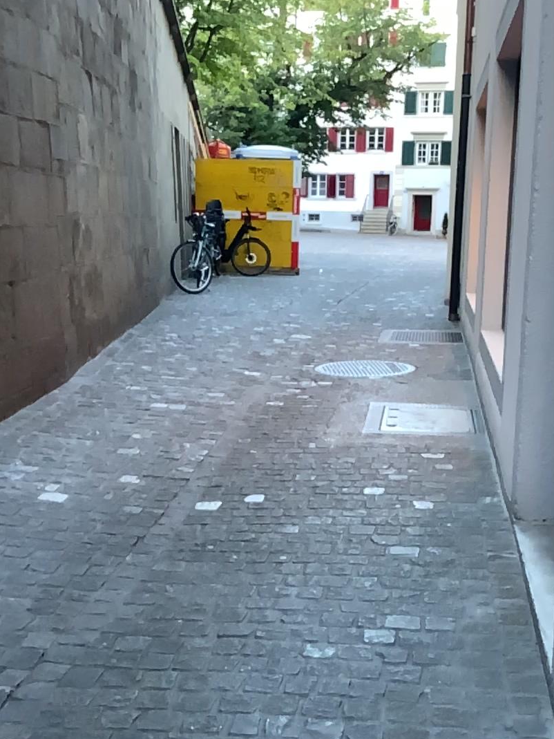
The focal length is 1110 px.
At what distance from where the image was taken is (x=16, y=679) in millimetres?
2861

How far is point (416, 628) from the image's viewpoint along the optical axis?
10.3 feet

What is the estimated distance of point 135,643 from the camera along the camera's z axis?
10.1 feet

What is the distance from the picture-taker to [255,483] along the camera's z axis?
15.2ft

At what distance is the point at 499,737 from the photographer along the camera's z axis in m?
2.51

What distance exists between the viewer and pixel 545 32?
374cm

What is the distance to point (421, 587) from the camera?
346 cm

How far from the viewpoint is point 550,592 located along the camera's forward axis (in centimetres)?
310

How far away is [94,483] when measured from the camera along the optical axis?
4622mm
